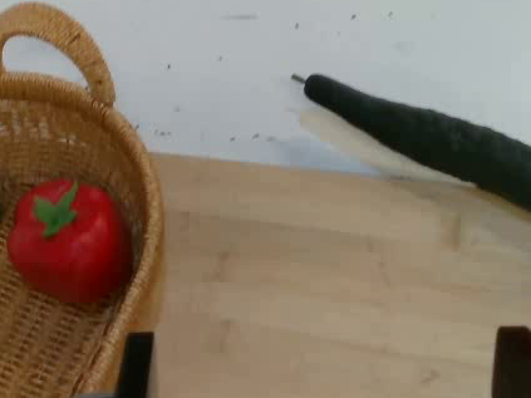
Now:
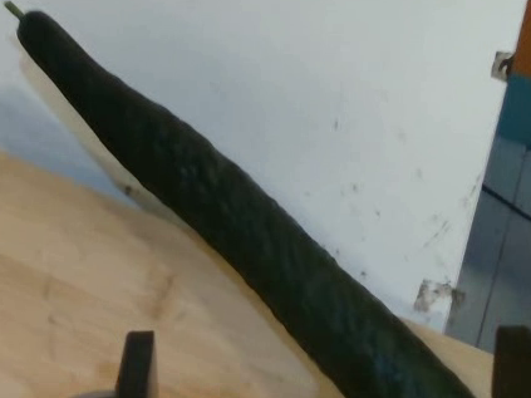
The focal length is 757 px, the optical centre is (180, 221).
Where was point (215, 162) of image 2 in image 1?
[472, 127]
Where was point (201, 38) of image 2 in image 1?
[421, 73]
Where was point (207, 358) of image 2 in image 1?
[503, 263]
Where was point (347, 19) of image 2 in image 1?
[523, 36]
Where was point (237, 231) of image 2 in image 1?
[504, 165]
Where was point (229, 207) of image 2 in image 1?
[492, 152]
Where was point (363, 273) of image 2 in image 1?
out of view
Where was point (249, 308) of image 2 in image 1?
[523, 225]
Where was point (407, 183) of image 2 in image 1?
out of view
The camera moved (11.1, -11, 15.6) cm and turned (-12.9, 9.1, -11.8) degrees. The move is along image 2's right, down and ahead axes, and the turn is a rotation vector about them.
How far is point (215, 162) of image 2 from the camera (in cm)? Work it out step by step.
In image 1: (472, 127)
Lens distortion: small
With the camera's turn undone = (472, 127) rotated by (12.9, -9.1, 11.8) degrees = (381, 7)
Shift in x = 381 - 215 = 166 px
Pixels from centre = 381 - 180 = 201 px
Depth = (focal length * move right - pixels from centre * move ahead) / shift = (757 * 11.1 - 201 * 15.6) / 166 = (8402.7 - 3135.6) / 166 = 5267.1 / 166 = 31.7 cm
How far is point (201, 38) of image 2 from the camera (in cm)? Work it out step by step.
In image 1: (421, 73)
Lens distortion: small
With the camera's turn undone = (421, 73) rotated by (12.9, -9.1, 11.8) degrees = (348, -61)
Shift in x = 348 - 201 = 147 px
Pixels from centre = 348 - 180 = 168 px
Depth = (focal length * move right - pixels from centre * move ahead) / shift = (757 * 11.1 - 168 * 15.6) / 147 = (8402.7 - 2620.8) / 147 = 5781.9 / 147 = 39.3 cm
